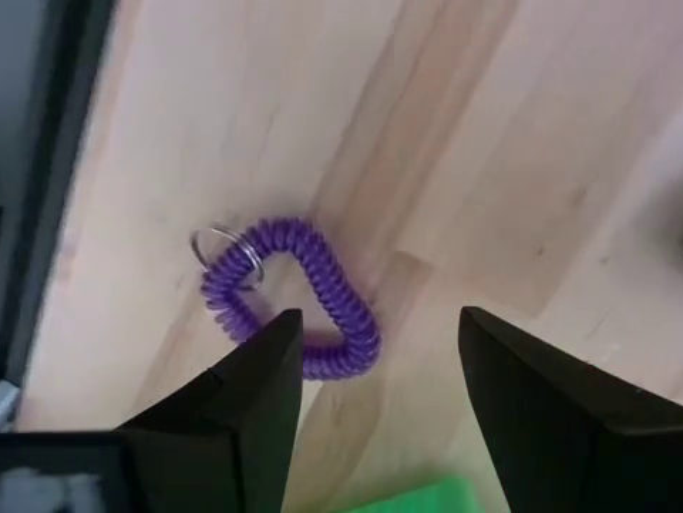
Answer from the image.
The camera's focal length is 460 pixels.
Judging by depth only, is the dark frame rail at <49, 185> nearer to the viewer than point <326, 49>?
No.
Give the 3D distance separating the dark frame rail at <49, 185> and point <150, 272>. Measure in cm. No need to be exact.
4 centimetres.
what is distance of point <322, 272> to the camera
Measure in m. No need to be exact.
0.13 metres.
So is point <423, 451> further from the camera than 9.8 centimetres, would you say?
Yes.
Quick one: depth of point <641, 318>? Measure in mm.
121 millimetres.
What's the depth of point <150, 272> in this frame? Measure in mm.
146 millimetres.
